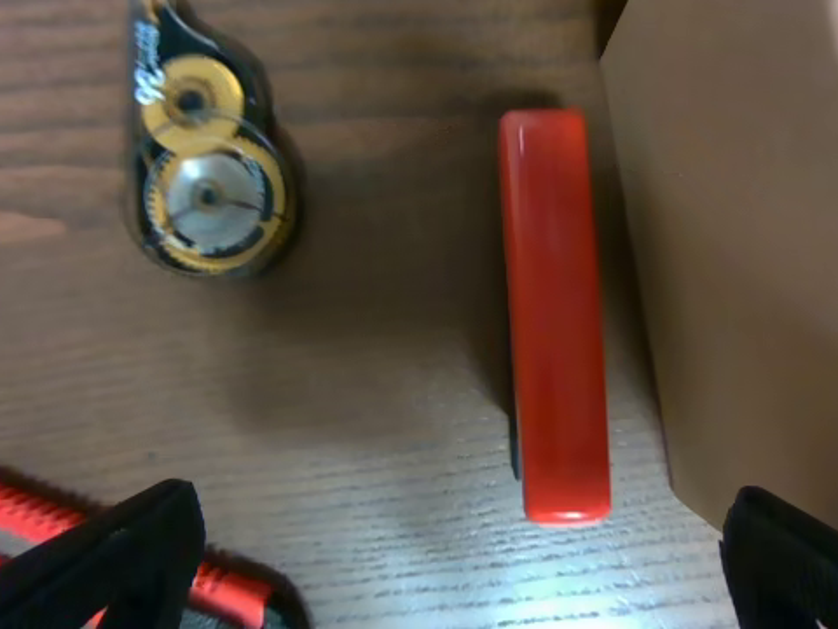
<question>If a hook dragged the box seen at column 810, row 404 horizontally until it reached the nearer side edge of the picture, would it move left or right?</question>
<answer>right</answer>
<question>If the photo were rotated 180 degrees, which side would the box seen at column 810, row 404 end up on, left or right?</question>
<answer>left</answer>
